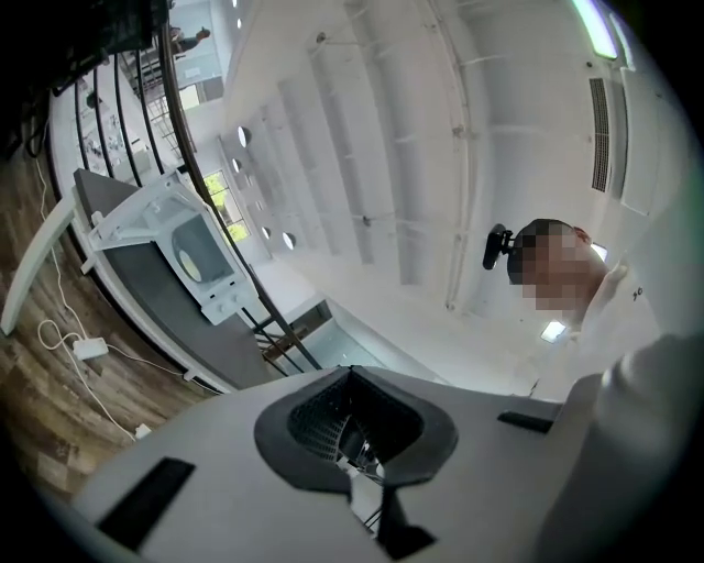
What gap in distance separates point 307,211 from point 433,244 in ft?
13.935

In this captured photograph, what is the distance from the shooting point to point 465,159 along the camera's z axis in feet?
4.912

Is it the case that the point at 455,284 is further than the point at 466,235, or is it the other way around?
the point at 455,284

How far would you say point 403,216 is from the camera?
298.5 centimetres

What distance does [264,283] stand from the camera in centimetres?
602.4

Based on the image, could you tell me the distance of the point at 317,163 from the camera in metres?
3.748

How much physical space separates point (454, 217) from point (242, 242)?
823.0 centimetres

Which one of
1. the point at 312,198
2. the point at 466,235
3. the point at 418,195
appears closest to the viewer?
the point at 466,235

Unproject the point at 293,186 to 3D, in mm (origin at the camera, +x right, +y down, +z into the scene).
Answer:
(-1967, -3321, 4950)

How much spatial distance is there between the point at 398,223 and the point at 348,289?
7.206ft

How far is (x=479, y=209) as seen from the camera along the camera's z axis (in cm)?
174.2

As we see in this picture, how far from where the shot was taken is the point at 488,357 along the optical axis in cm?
216.4

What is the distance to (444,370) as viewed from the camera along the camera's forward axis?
2319 mm

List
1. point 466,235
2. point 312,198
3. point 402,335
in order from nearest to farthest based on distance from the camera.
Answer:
point 466,235 < point 402,335 < point 312,198

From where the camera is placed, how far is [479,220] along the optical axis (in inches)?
71.69

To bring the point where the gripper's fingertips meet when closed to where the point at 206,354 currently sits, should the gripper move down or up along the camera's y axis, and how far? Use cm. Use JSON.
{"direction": "down", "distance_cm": 18.9}

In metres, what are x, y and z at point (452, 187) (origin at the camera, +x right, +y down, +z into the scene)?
(1.449, -1.405, 1.979)

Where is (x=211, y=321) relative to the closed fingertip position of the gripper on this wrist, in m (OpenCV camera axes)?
(-0.629, 0.110, 0.493)

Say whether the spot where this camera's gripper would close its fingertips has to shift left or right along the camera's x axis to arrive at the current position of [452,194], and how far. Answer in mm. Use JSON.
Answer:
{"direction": "right", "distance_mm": 1456}

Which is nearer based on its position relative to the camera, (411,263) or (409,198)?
(409,198)

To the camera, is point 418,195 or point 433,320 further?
point 433,320

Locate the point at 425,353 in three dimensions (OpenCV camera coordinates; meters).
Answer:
(1.278, 1.197, 2.646)

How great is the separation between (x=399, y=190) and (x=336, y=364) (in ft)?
16.027

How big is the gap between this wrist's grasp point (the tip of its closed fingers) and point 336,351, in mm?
5533

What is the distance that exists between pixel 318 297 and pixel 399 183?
374.6 centimetres

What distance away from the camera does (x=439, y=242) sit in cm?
264.6

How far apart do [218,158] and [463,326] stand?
32.187 ft
